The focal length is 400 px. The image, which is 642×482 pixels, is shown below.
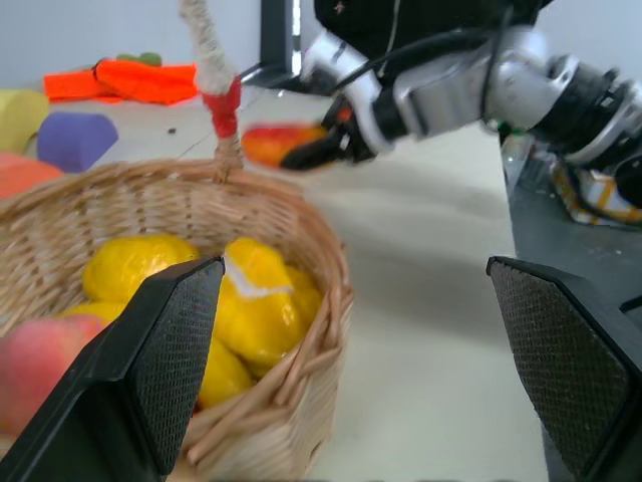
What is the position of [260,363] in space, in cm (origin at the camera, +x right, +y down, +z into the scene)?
(-3.1, 6.2, 20.4)

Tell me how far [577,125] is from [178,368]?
32.3cm

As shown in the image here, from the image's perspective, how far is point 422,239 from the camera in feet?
1.224

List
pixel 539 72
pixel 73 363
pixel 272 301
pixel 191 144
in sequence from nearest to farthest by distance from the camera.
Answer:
pixel 73 363 → pixel 272 301 → pixel 539 72 → pixel 191 144

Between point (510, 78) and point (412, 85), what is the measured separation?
0.228 ft

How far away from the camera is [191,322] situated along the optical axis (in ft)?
0.264

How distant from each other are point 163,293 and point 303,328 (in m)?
0.138

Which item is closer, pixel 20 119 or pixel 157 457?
pixel 157 457

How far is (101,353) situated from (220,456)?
0.277ft

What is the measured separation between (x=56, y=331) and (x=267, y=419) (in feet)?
0.389

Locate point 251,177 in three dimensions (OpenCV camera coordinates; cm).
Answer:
(-4.4, -4.1, 25.5)

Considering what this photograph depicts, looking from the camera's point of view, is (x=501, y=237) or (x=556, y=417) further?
(x=501, y=237)

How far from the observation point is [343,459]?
0.211 m

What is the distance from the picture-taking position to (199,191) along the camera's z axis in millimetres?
266

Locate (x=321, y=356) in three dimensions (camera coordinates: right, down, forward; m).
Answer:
(0.000, 0.044, 0.151)

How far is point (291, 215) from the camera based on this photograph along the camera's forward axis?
0.806 feet

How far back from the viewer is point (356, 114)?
0.339m

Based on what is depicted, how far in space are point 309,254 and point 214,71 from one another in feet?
0.366

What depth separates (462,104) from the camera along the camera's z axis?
0.307 m

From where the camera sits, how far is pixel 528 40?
0.279 metres

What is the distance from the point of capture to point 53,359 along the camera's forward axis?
17.6 cm

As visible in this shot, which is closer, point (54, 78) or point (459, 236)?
point (459, 236)

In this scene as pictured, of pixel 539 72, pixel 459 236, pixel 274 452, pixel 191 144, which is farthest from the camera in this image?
pixel 191 144
